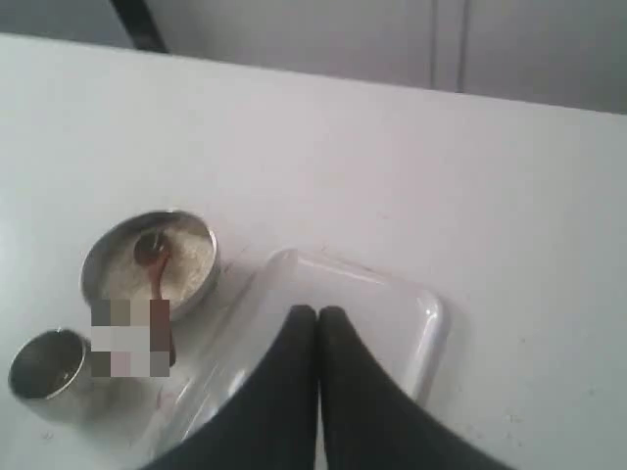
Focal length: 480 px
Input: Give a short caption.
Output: Tray and metal containers on a white surface
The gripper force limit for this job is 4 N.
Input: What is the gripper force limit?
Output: 4 N
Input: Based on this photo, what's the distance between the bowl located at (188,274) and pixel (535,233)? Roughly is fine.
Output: 364mm
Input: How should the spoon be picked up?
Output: Grip it by the handle and lift slowly so nothing spills.
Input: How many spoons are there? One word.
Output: One
